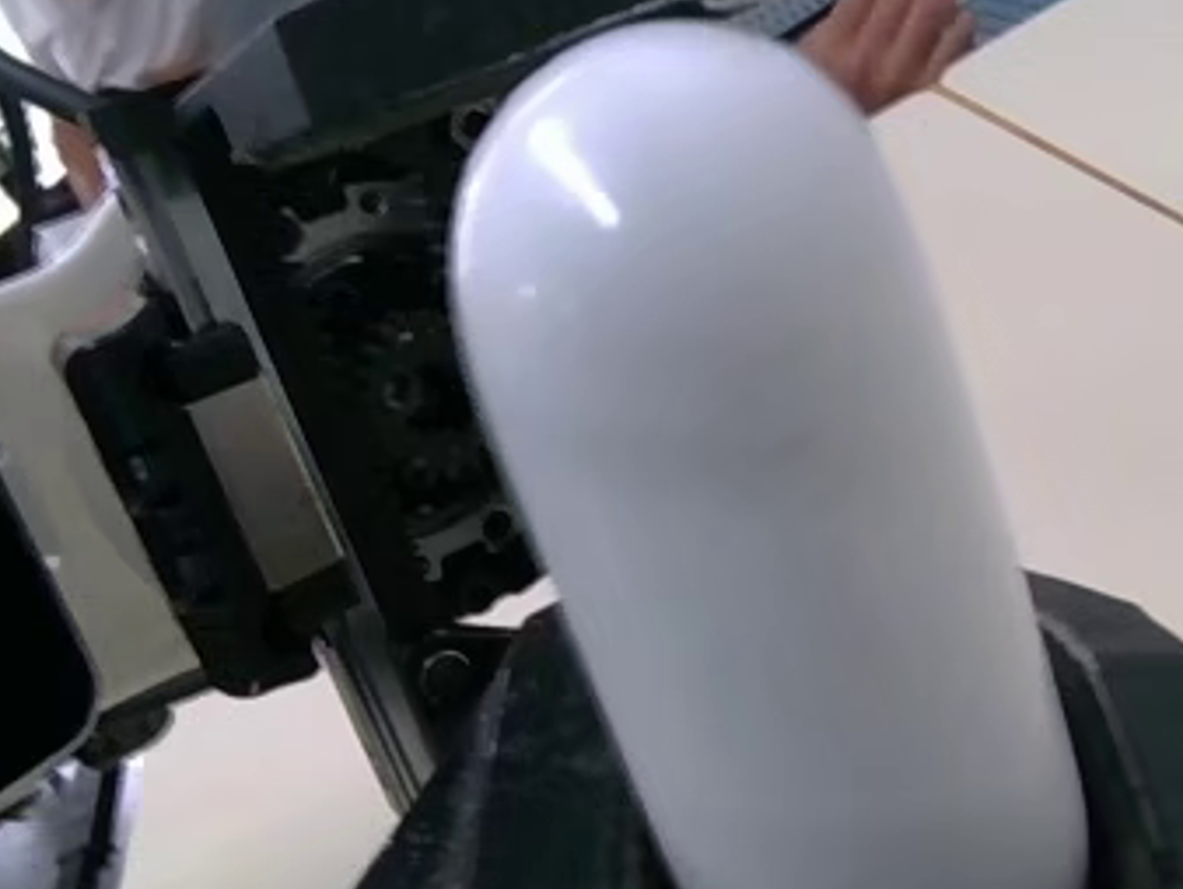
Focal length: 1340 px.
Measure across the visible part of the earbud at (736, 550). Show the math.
True size: about 2.2 cm
Endpoints: (565, 608), (990, 466)
Size in pixels = sqrt((990 - 565)^2 + (608 - 466)^2) = 448 px
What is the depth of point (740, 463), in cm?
5.9
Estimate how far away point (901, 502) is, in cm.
6.1
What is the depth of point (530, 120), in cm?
6.4
